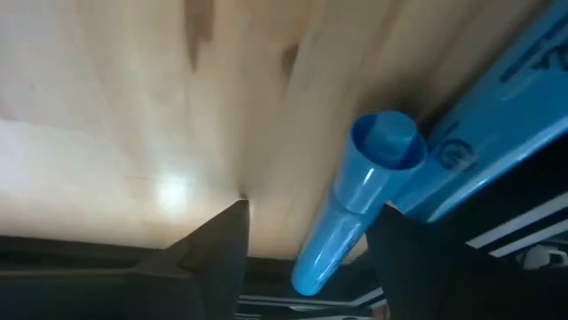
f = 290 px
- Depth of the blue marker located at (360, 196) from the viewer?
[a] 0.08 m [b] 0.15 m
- a
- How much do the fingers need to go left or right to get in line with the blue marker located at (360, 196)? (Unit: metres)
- Right: 0.01 m.
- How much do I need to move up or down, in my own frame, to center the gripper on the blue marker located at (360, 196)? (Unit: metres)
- Up: 0.02 m.
